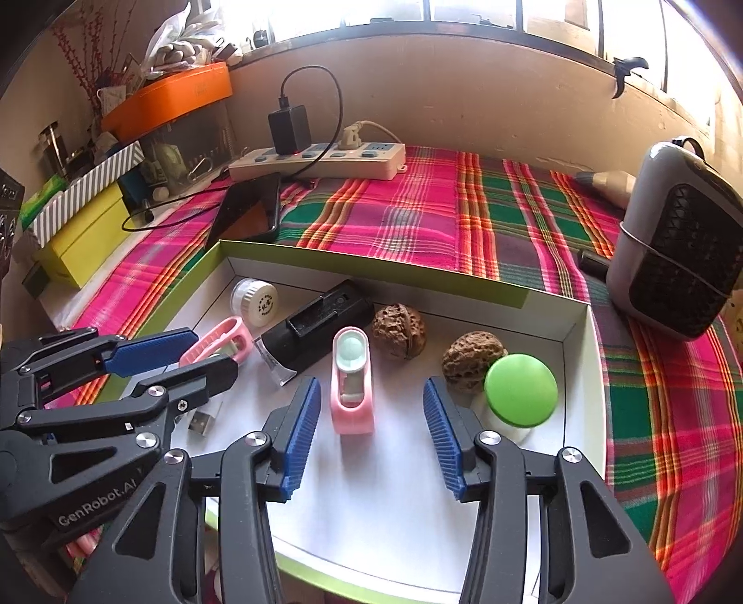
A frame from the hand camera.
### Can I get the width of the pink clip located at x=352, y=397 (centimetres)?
around 1.7 cm

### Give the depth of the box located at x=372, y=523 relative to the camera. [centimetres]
around 9.7 cm

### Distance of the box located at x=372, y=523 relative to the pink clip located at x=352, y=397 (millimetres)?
around 58 mm

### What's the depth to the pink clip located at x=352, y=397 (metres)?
around 0.118 m

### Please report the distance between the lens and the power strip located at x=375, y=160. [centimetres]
around 29.0 cm

